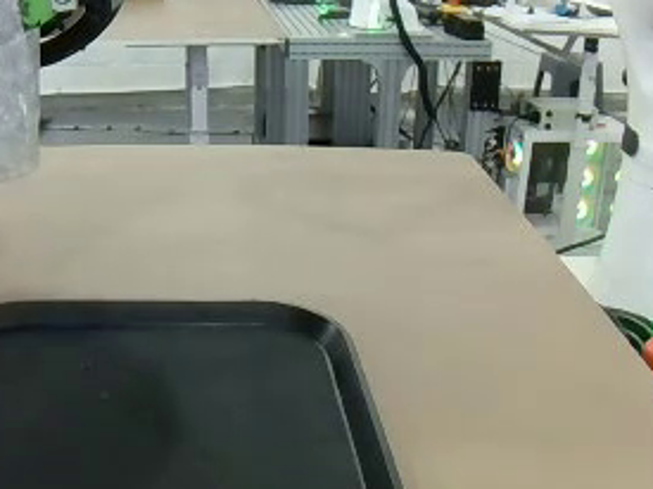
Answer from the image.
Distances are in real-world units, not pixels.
How long would a straight line from point column 34, row 219 to point column 464, row 1 be? Answer: 2.19 meters
How long would a straight line from point column 359, row 74 to point column 597, row 20 be? Answer: 0.81 meters
How long would a straight line from point column 67, row 437 to point column 366, row 117 be? Answer: 2.53 meters
What's the distance to point column 67, row 437 from the camera position? Answer: 0.44 meters
Point column 321, row 136 vs point column 597, row 20: how much deeper into the scene is the first? Answer: 0.53 meters
For this image, determine the depth of point column 366, row 117. Answer: 2.90 meters
